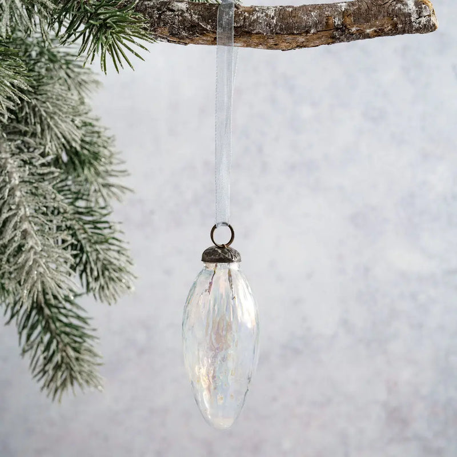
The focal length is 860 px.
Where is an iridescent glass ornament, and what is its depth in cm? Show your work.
Location: (220, 336)
Endpoints: (220, 245), (221, 428)
Size in pixels = √((221 - 220)² + (428 - 245)²) = 183 px
Actual size ≈ 10.3 cm
Distance from the camera = focal length · actual size / size in pixels = 860 · 10.3 / 183 = 48.4 cm
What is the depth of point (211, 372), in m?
0.479
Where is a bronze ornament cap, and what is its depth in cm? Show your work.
Location: (220, 255)
Endpoints: (201, 255), (240, 255)
Size in pixels = 240 - 201 = 39 px
Actual size ≈ 2.2 cm
Distance from the camera = focal length · actual size / size in pixels = 860 · 2.2 / 39 = 48.5 cm
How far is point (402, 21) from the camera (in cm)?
43.3
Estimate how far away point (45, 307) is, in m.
0.572
